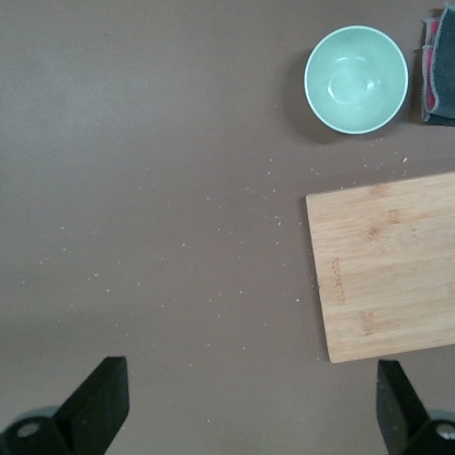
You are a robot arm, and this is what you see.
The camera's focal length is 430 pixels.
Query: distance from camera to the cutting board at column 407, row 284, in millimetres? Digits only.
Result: 568
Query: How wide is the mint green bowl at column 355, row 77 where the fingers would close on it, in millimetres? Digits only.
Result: 118
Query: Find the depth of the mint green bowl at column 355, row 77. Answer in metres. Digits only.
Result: 0.52
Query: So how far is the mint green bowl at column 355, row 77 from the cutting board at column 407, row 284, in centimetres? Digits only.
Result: 28
